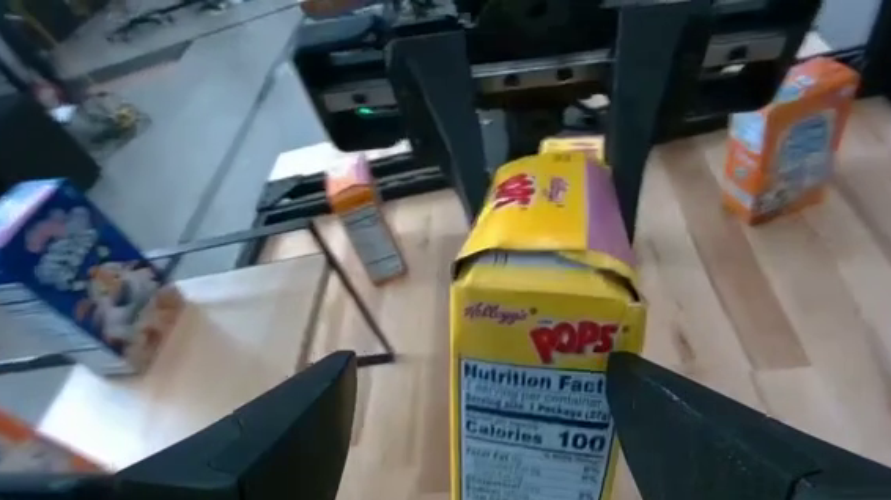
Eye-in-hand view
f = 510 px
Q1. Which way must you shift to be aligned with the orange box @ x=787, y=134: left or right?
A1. Right.

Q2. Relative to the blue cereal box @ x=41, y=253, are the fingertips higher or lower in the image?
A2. Lower.

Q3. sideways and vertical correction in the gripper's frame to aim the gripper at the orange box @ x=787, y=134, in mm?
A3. 266 millimetres right and 33 millimetres up.

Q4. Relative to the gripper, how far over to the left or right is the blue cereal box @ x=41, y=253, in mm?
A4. 245 millimetres left.

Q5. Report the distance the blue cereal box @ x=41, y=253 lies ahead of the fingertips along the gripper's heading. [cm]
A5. 18.7 centimetres.

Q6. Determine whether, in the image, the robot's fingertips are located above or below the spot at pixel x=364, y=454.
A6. Above.

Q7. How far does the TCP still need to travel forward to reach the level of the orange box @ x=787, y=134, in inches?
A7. 12.9 inches.

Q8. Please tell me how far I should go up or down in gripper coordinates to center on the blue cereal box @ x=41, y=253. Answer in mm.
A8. 27 millimetres down.

